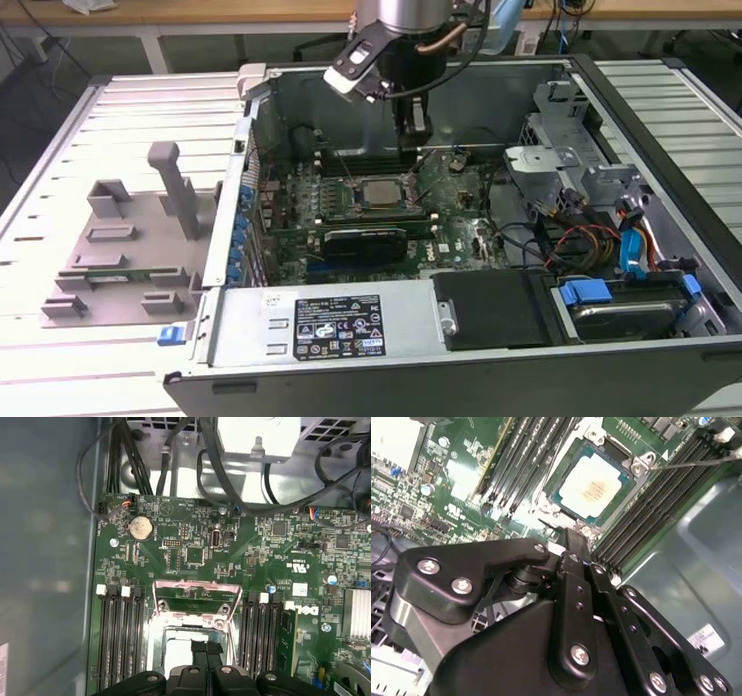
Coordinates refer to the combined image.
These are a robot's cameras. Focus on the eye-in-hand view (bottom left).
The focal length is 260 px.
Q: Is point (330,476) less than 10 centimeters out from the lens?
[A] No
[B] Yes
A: [A]
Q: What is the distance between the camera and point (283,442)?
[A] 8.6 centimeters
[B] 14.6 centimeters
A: [B]
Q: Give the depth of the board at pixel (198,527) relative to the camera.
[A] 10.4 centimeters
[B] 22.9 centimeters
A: [B]
